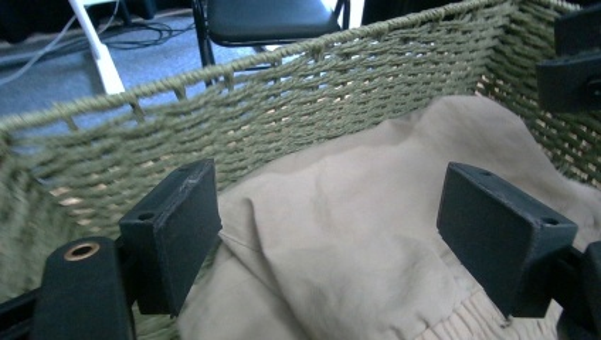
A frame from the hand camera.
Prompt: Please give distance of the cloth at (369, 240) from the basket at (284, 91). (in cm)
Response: 10.7 cm or so.

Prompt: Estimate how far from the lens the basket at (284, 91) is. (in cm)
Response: Approximately 19.1 cm.

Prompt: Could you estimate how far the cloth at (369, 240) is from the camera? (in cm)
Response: Approximately 19.3 cm.

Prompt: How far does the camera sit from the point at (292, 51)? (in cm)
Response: Maybe 17.6 cm.

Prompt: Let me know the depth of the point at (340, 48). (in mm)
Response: It's 193 mm away.

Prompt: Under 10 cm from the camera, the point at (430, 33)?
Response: No

